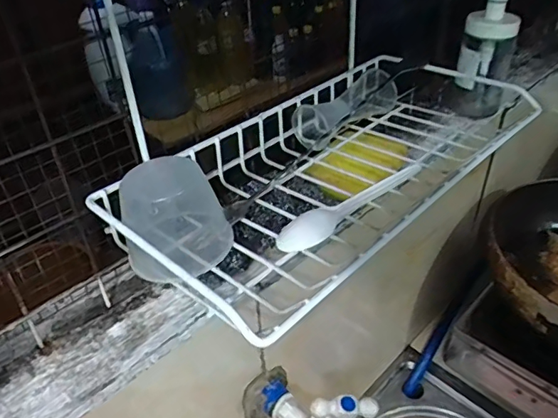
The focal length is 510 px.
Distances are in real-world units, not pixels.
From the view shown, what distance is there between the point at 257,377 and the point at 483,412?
1.310 feet

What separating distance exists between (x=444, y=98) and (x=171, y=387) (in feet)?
1.669

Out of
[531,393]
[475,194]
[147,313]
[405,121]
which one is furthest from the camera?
[475,194]

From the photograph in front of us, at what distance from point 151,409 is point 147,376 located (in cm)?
4.4

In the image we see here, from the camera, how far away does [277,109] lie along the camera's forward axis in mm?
455

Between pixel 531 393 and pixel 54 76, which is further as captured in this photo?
pixel 531 393

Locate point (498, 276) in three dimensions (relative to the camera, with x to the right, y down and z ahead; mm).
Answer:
(273, 84, 633)

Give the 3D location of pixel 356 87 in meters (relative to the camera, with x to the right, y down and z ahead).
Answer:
(0.080, -0.126, 0.527)

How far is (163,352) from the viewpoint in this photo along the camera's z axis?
1.174 feet

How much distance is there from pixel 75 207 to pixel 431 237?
0.495 m

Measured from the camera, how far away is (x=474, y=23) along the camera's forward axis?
60.6cm

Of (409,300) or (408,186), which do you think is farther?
(409,300)

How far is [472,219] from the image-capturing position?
755mm

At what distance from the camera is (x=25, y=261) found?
0.348 m

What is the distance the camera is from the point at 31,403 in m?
0.338

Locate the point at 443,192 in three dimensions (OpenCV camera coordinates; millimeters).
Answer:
(114, -12, 355)

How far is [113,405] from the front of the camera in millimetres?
337

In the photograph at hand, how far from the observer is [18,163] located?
1.061 ft

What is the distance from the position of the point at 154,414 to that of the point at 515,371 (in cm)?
46.2

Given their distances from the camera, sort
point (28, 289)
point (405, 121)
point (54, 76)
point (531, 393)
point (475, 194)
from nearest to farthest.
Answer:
1. point (54, 76)
2. point (28, 289)
3. point (405, 121)
4. point (531, 393)
5. point (475, 194)

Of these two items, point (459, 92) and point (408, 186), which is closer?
point (408, 186)

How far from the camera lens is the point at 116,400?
0.337 m

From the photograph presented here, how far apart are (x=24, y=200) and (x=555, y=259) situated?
2.124 feet
